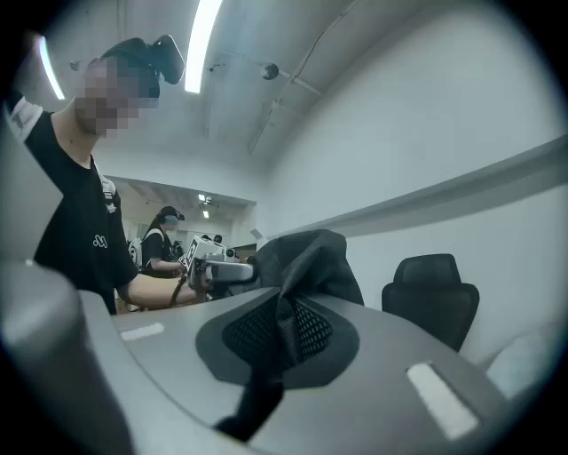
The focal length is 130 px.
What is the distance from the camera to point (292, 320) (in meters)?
0.090

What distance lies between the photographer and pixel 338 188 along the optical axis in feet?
3.906

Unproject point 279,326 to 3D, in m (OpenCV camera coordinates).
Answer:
(-0.005, 0.081, 0.092)

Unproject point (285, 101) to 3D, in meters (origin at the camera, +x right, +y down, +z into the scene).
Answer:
(0.005, -2.143, 1.845)

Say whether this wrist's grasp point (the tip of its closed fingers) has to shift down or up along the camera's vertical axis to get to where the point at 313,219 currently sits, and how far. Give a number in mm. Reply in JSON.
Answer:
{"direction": "up", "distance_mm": 110}

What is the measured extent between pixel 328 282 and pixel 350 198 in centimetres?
111.4

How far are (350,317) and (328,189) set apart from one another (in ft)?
4.516

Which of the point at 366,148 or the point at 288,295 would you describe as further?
the point at 366,148

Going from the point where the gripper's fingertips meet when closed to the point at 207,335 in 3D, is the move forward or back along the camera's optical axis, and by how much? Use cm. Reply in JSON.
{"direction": "back", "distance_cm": 6.2}

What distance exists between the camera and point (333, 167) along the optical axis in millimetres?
1281

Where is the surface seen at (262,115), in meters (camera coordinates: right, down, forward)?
(-0.451, -2.182, 2.205)

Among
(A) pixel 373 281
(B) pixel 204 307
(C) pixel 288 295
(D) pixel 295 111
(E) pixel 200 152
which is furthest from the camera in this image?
(E) pixel 200 152

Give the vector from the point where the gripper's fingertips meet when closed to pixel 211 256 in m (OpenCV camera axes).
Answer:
(-0.134, 0.007, 0.130)

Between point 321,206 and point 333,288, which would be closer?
point 333,288

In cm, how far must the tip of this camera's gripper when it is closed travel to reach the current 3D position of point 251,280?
8.7

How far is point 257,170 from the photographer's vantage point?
3.250m

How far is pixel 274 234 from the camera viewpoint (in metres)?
2.358

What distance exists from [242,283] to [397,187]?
0.989 meters

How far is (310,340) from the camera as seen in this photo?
7.3 centimetres

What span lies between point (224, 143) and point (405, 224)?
374.5 cm

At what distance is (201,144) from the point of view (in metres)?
2.603

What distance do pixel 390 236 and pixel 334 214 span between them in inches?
20.74

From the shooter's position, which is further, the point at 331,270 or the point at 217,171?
the point at 217,171

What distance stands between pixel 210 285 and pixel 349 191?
1.169 metres

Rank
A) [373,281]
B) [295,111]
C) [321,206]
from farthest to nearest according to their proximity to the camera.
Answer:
[295,111], [321,206], [373,281]

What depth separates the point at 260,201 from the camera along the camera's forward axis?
10.525ft

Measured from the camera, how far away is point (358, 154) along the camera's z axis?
99.9cm
